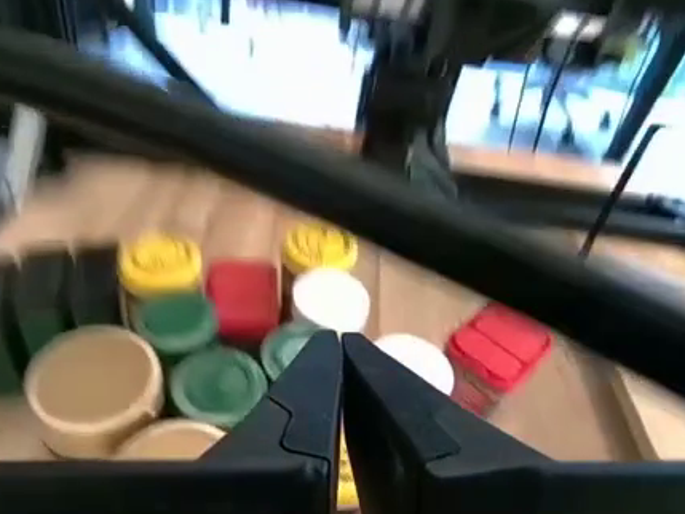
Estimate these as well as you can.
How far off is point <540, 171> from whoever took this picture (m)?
about 0.683 m
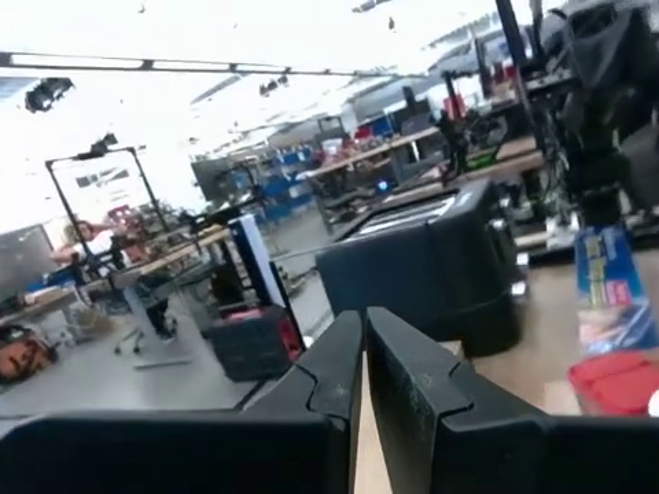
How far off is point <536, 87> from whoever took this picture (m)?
about 0.496 m
